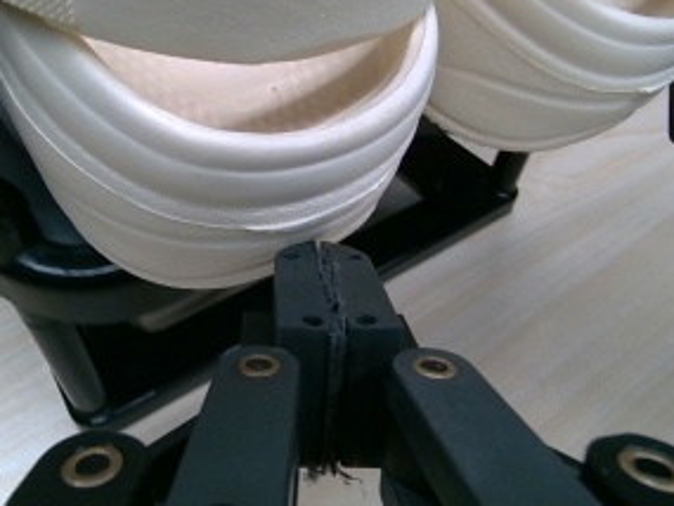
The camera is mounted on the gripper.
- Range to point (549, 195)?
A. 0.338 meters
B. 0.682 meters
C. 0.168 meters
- A
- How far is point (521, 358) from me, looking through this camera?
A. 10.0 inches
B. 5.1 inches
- A
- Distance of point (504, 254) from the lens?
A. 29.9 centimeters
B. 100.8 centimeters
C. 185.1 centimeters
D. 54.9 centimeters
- A
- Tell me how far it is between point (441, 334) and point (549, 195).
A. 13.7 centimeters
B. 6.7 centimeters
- A
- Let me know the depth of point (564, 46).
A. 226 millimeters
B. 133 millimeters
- B
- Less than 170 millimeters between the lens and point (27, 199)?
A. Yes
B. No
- A
